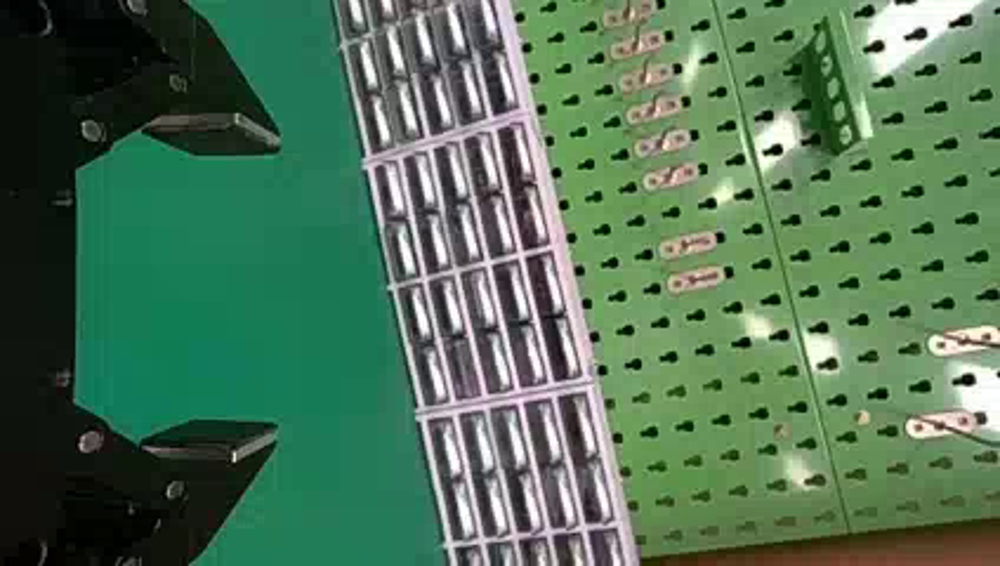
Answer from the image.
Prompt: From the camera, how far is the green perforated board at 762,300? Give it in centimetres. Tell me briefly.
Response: About 69.3 cm.

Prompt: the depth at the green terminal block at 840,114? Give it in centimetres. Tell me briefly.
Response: About 63.0 cm from the camera.

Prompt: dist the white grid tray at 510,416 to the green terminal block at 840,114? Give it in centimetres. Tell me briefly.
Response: Somewhere around 55.5 cm.

